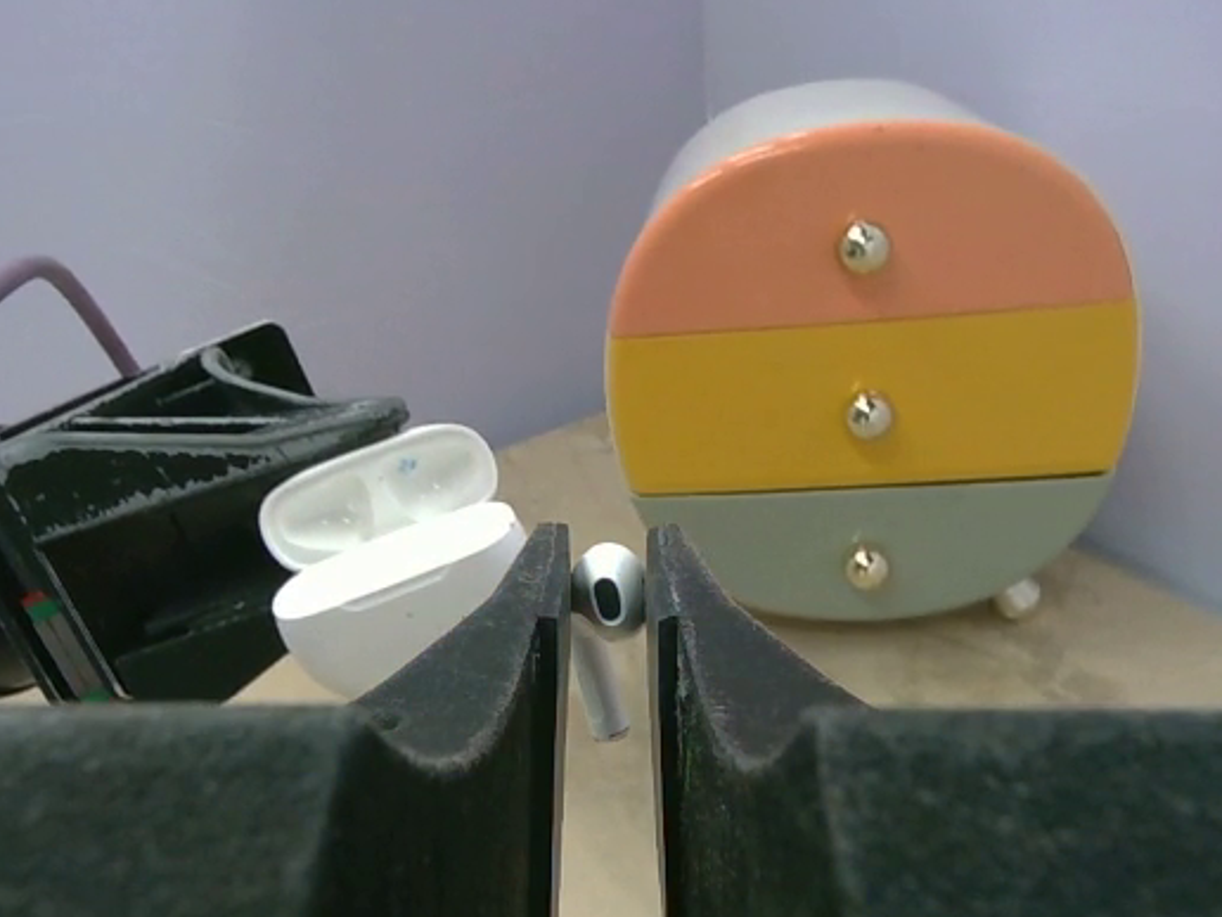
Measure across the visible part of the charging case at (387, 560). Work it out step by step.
Real size: about 4.7 cm
Endpoints: (274, 606), (511, 510)
Size in the image = sqrt((511 - 274)^2 + (606 - 510)^2) = 256 px
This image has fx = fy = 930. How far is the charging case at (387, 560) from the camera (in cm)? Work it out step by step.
Depth = focal length * real size / size in the image = 930 * 4.7 / 256 = 17.1 cm
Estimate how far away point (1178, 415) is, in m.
0.482
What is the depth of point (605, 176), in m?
0.725
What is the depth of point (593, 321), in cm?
76.4
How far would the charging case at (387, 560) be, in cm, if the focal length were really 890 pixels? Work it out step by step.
Depth = focal length * real size / size in the image = 890 * 4.7 / 256 = 16.3 cm
